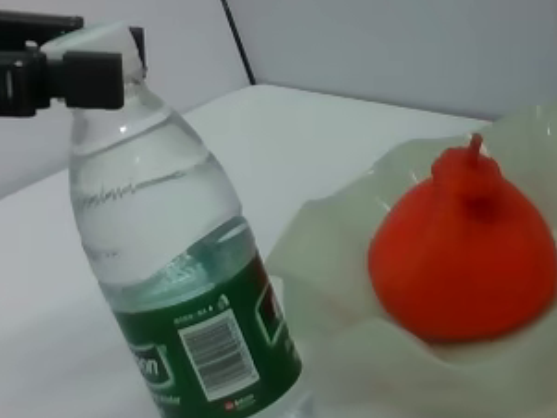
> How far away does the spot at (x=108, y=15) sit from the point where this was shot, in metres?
0.919 m.
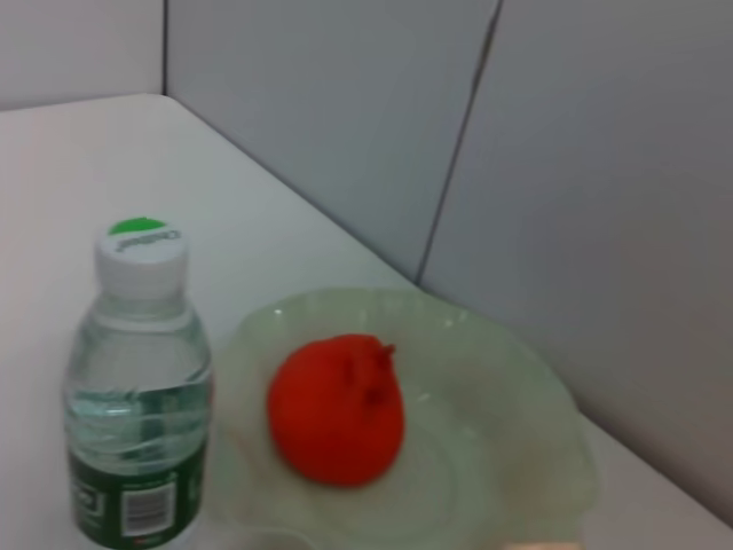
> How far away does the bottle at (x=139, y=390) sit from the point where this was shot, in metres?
0.268 m.
